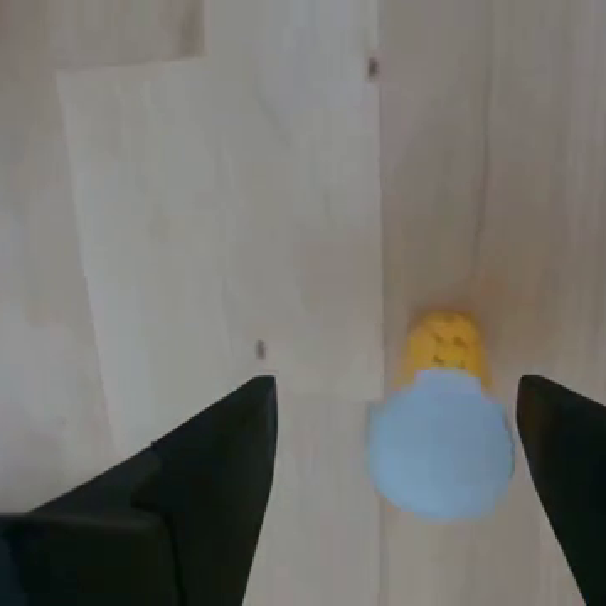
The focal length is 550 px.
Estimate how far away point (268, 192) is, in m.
0.152
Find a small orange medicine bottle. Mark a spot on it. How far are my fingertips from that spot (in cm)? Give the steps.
Where the fingertips would meet: pixel (401, 403), depth ≈ 11.0 cm
Small orange medicine bottle: pixel (440, 453), depth ≈ 9.4 cm
Ahead = object depth − fingertip depth = 9.4 − 11.0 = -1.6 cm
Right of the fingertips ≈ 0.5 cm
Down from the fingertips ≈ 0.6 cm
Straight-line distance = √(ahead² + right² + down²) = √((-1.6)² + 0.5² + 0.6²) = 1.8 cm
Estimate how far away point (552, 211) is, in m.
0.139
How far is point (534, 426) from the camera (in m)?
0.099
